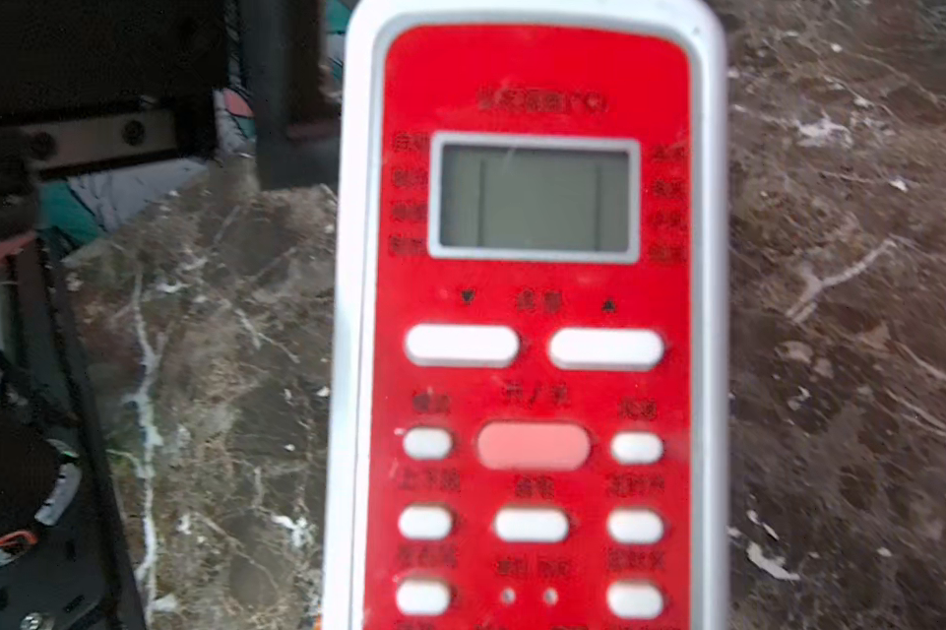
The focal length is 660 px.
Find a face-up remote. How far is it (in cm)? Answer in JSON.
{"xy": [526, 482], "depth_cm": 8.4}
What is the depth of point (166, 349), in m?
0.464
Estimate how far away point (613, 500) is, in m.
0.084
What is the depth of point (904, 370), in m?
0.305
